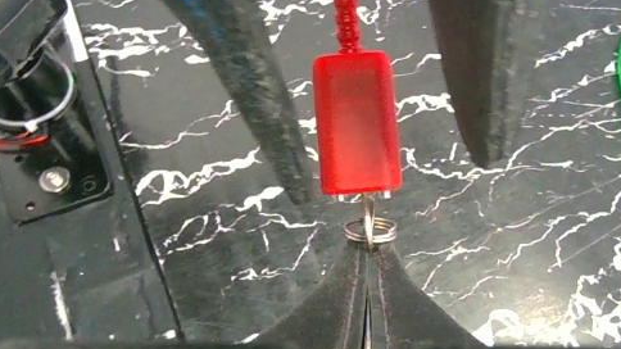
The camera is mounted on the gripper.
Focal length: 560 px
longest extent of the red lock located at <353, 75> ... 3.0 centimeters
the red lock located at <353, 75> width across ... 1.7 centimeters
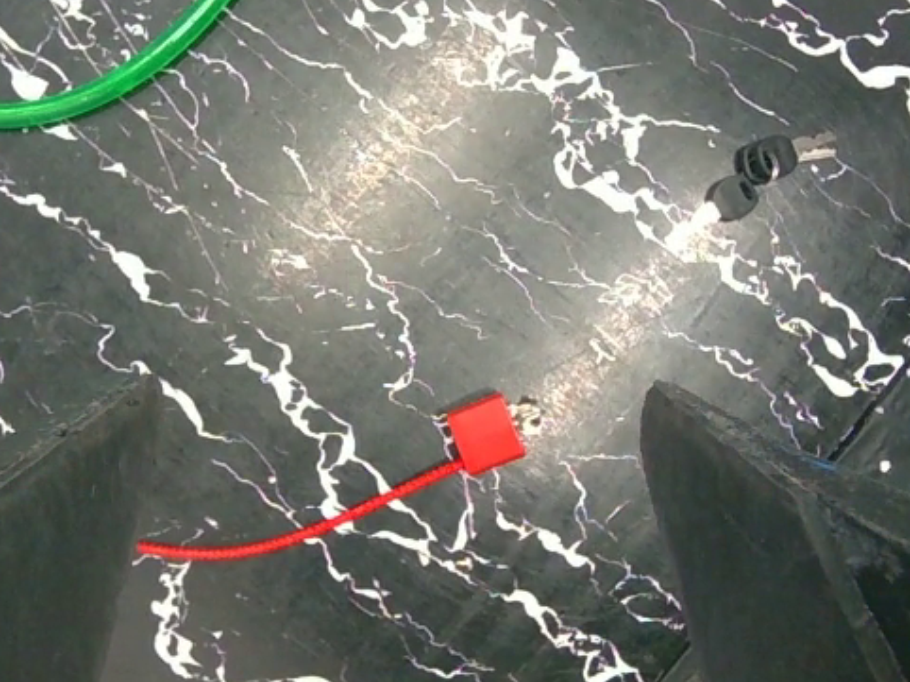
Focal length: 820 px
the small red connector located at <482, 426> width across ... 3.2 centimeters
